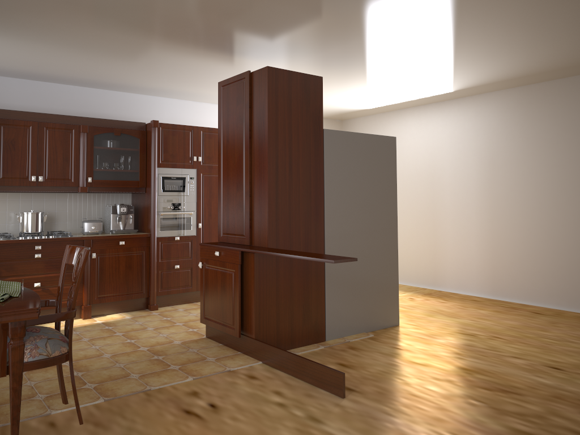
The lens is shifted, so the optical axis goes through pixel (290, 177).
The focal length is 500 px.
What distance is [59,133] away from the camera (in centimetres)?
500

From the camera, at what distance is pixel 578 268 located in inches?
204

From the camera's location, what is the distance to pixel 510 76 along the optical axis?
5265mm

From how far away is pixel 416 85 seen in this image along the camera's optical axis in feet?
18.4

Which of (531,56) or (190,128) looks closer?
(531,56)

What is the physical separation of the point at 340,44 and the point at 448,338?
2.61 metres

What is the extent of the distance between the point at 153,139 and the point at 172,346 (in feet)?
7.64

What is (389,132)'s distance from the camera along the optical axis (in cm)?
725

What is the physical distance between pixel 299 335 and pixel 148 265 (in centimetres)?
217

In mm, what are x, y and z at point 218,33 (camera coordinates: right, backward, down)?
(-554, -3868, -1110)

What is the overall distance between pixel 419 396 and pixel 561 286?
3164 mm

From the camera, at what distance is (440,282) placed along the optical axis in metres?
6.50

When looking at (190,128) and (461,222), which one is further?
(461,222)

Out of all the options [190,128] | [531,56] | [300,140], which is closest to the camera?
[300,140]

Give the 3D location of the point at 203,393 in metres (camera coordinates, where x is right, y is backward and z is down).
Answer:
(-0.52, -3.01, 1.30)

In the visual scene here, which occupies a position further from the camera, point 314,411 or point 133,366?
point 133,366

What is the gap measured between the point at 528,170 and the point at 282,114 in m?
3.24

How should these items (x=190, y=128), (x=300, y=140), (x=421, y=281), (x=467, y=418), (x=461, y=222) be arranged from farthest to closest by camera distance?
(x=421, y=281), (x=461, y=222), (x=190, y=128), (x=300, y=140), (x=467, y=418)

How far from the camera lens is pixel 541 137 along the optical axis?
5.51 metres

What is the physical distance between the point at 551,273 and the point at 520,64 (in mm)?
2273

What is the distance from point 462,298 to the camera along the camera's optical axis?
5.89 m

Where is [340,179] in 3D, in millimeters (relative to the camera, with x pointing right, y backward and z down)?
(433, -4275, 16)

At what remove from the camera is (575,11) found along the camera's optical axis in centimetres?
346
